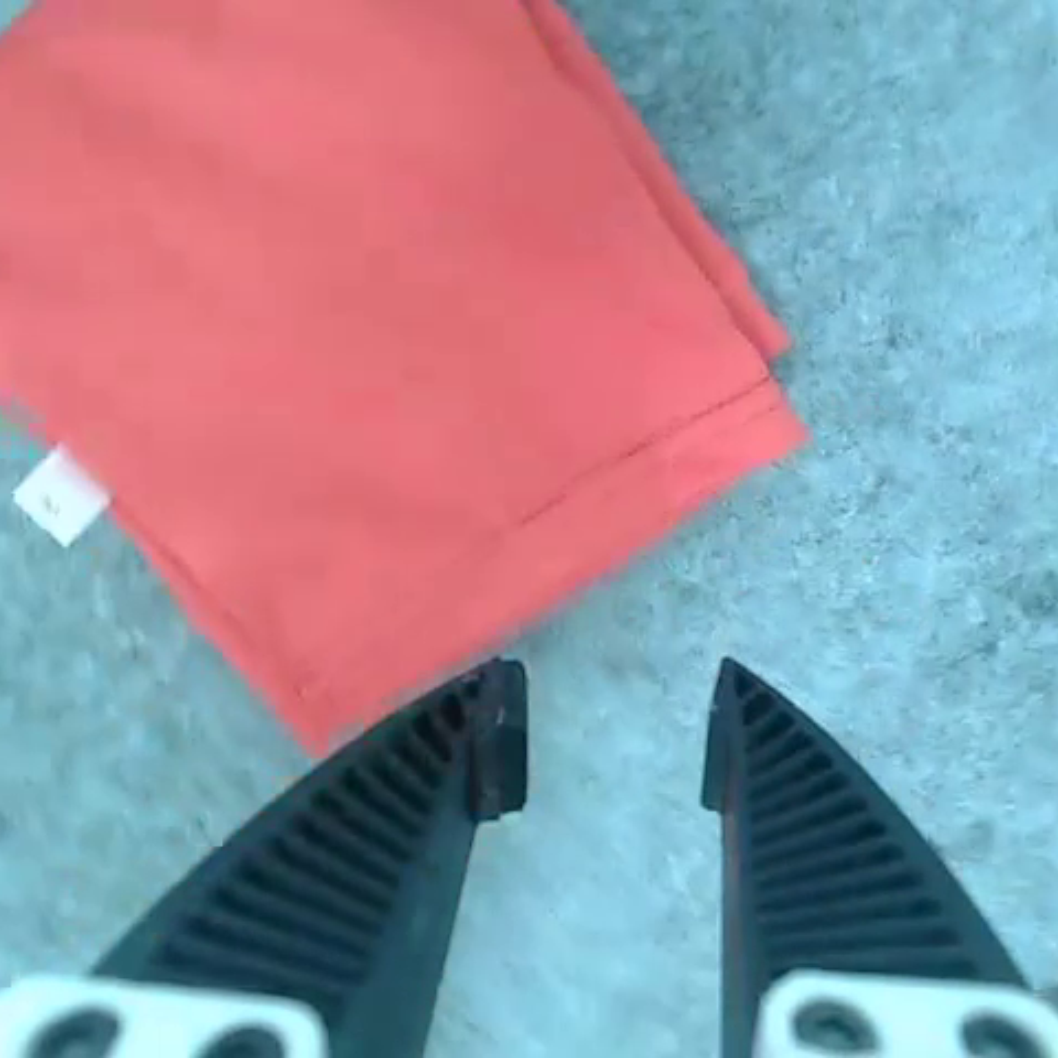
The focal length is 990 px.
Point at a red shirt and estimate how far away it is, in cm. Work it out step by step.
Location: (336, 331)
Edges: (78, 459), (614, 87)
Size in pixels = sqrt((614 - 78)^2 + (459 - 87)^2) = 652 px
Actual size ≈ 13.9 cm
Distance from the camera = focal length * actual size / size in pixels = 990 * 13.9 / 652 = 21.1 cm
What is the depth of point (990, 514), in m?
0.26
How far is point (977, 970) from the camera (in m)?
0.08
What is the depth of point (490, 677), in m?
0.13
